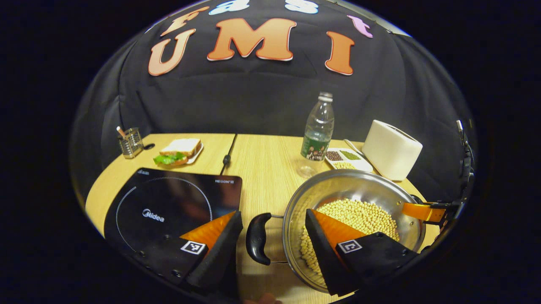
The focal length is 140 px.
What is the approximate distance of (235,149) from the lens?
0.427 meters

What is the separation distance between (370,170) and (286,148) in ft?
0.963

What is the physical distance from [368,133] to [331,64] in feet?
1.311

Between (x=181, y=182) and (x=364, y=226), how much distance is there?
1.113ft

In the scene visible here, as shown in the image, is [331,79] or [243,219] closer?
[243,219]

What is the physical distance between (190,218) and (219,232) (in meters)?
0.076

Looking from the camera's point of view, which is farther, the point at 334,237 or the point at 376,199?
the point at 376,199

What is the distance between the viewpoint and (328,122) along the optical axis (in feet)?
0.824

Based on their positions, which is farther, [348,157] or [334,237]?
[348,157]

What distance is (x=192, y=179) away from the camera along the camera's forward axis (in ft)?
0.664

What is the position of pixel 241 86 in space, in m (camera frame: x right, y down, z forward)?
(-0.125, -0.328, 0.507)

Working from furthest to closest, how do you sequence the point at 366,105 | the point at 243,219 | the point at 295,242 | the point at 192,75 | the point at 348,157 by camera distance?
the point at 366,105 → the point at 192,75 → the point at 348,157 → the point at 243,219 → the point at 295,242

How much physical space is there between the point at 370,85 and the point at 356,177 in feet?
2.201

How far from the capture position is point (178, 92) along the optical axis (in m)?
0.489

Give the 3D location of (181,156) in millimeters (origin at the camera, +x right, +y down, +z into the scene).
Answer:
(-238, 11, 307)

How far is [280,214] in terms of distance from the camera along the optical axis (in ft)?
0.735

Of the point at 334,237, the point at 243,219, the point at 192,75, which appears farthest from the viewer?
the point at 192,75

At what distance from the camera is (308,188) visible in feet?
0.618

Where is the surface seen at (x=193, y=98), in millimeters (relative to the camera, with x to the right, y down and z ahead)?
(-361, -297, 515)

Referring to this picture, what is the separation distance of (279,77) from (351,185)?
0.529 metres

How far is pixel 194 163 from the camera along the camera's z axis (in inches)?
13.12

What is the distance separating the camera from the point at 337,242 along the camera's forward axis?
7.0 cm

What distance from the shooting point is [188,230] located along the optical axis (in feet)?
0.390
